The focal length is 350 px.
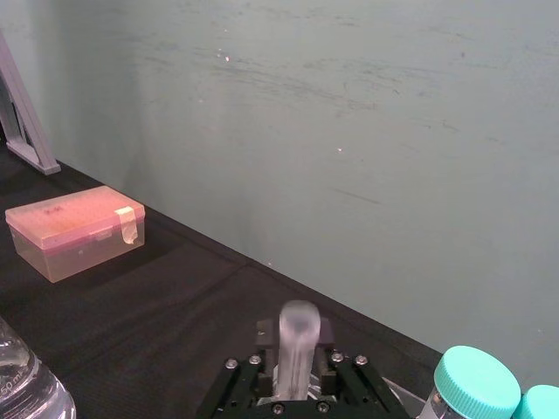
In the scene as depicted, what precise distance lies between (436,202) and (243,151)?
0.444 m

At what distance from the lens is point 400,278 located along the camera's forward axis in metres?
0.727

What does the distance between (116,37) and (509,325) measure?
1.156 m

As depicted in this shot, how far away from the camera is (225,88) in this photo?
79.8 cm

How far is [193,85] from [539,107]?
0.704 metres

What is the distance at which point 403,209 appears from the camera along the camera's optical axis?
2.195 ft

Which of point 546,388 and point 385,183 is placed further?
point 385,183

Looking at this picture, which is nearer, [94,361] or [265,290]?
[94,361]

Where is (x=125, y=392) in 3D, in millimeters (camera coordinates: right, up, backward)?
(-117, -140, -262)

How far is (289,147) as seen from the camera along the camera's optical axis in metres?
0.761

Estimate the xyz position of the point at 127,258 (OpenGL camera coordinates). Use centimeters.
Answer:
(-17.5, -5.7, -39.8)

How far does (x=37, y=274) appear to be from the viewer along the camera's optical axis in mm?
356

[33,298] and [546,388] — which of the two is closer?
[546,388]

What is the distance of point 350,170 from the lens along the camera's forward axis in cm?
70.3

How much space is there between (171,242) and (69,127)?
107.0cm

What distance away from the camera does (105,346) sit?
294 millimetres

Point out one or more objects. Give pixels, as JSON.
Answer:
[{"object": "test tube", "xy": [297, 343]}]

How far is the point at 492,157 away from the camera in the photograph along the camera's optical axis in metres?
0.555
